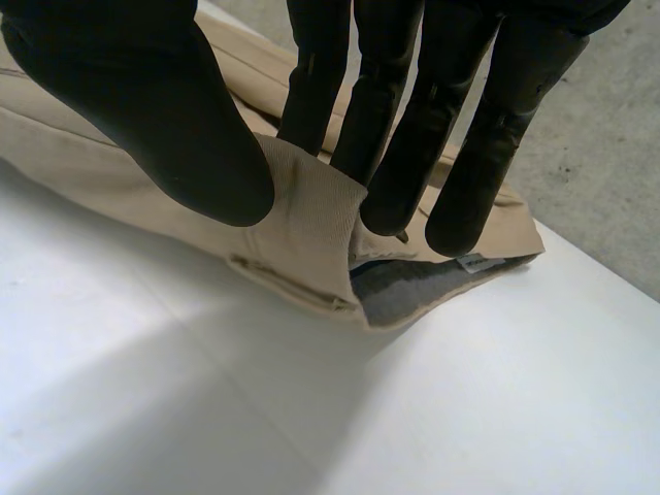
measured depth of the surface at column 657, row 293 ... 53.0 cm
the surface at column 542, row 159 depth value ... 56.5 cm
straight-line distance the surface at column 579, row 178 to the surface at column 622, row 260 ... 12.4 cm
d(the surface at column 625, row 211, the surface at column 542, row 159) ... 12.3 cm
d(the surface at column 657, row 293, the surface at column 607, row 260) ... 6.9 cm
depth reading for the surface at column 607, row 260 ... 55.2 cm
